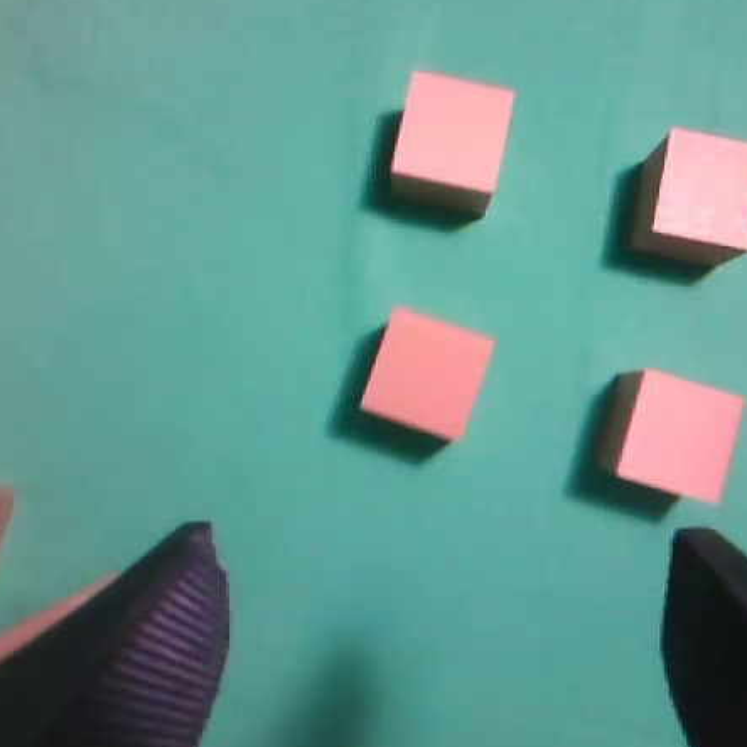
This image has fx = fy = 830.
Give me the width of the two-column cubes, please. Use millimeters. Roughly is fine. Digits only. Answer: 31
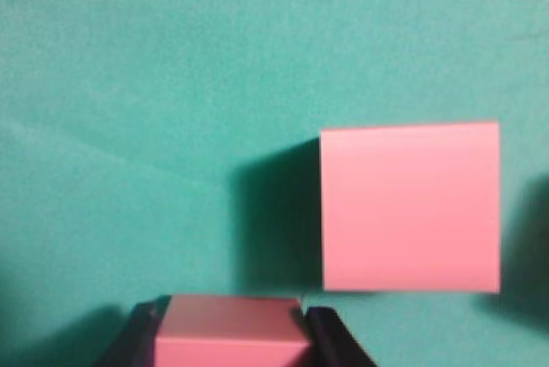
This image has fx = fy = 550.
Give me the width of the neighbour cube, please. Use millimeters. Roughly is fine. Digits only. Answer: 31
